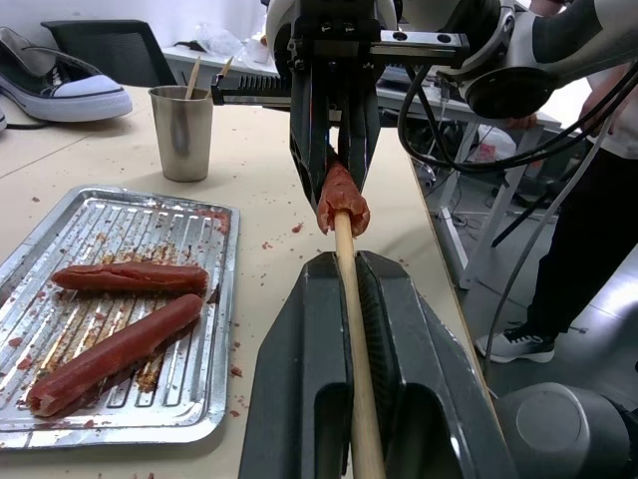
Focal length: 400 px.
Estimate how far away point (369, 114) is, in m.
0.168
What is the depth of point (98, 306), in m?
0.241
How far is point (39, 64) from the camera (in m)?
0.592
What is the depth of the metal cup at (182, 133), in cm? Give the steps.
Real span ≈ 5.2 cm
Endpoints: (157, 133), (209, 133)
Apparent span = 209 − 157 = 52 px
Distance = focal length × real span / apparent span = 400 × 5.2 / 52 = 40.0 cm
